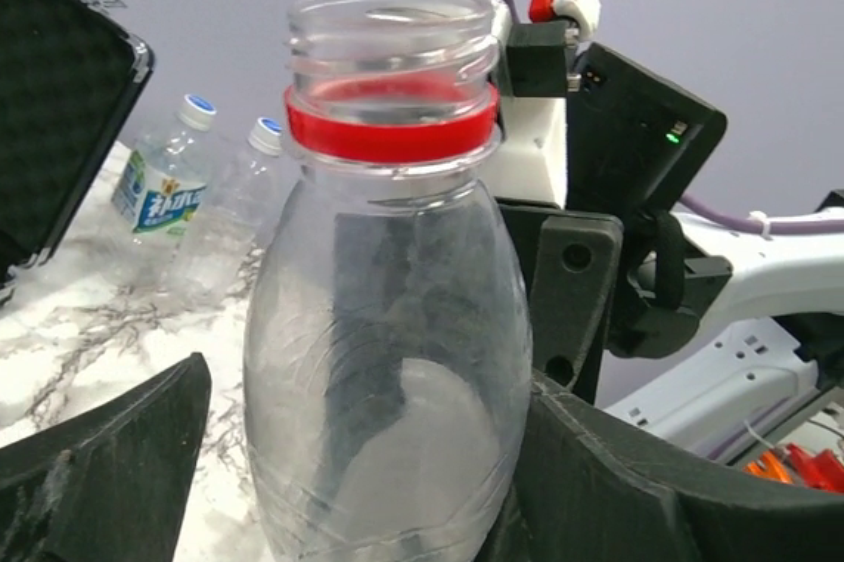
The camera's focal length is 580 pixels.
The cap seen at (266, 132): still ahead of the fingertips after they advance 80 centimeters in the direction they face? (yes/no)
no

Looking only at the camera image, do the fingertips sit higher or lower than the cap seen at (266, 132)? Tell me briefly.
In the camera image, the fingertips appear lower than the cap seen at (266, 132).

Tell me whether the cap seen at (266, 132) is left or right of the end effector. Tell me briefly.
Horizontally, the cap seen at (266, 132) is offset from the gripper to the left.

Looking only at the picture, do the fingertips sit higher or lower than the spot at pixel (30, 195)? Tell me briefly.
In the picture, the fingertips appear lower than the spot at pixel (30, 195).

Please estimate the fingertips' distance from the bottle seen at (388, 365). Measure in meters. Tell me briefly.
The bottle seen at (388, 365) is located 0.063 meters from the end effector's fingertips.

